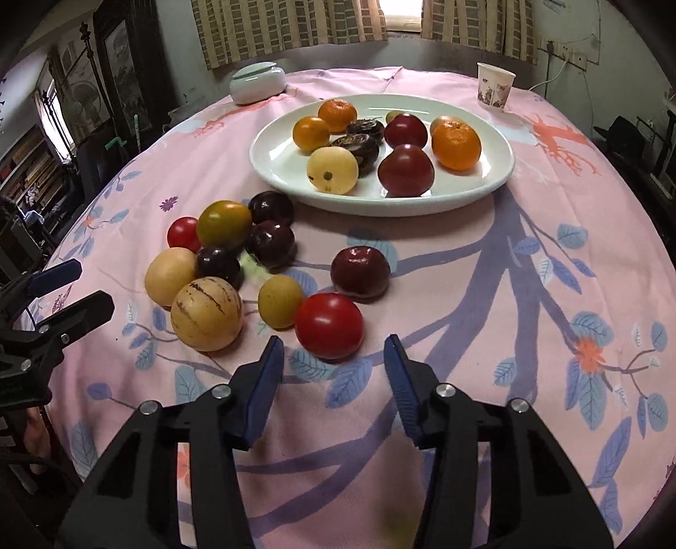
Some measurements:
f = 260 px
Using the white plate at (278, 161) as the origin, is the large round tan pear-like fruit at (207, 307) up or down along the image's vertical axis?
down
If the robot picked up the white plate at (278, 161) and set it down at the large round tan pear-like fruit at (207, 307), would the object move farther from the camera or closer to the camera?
closer
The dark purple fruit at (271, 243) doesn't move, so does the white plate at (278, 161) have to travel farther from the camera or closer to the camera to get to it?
closer
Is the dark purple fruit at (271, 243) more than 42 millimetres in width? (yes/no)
no
